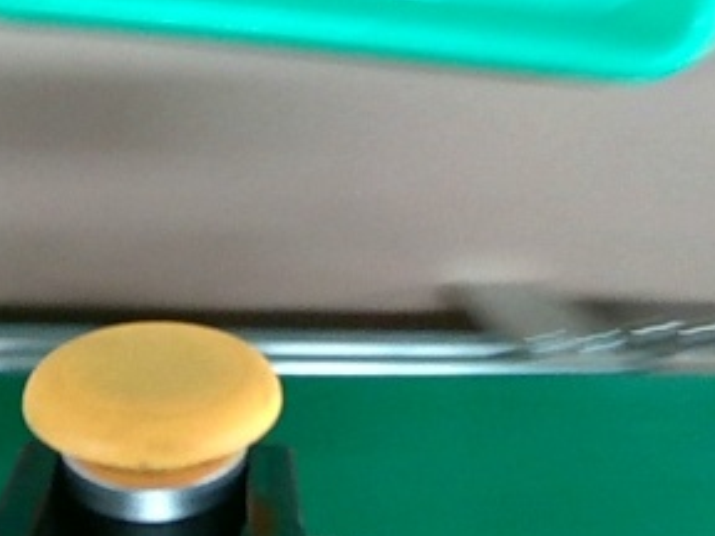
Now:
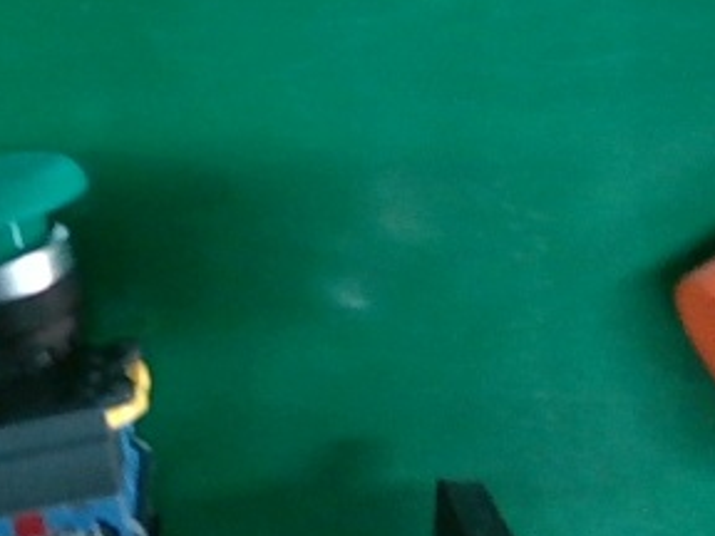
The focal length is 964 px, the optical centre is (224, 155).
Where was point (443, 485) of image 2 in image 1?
on the gripper
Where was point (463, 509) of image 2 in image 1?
on the gripper
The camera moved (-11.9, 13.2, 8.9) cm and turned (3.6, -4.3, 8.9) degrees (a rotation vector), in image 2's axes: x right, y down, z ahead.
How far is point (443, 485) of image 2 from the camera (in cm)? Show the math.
Same point in image 1: it moves with the camera, so can't triangulate
Depth: about 14.5 cm
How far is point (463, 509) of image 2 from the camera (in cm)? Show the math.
Same point in image 1: it moves with the camera, so can't triangulate
Depth: about 13.5 cm
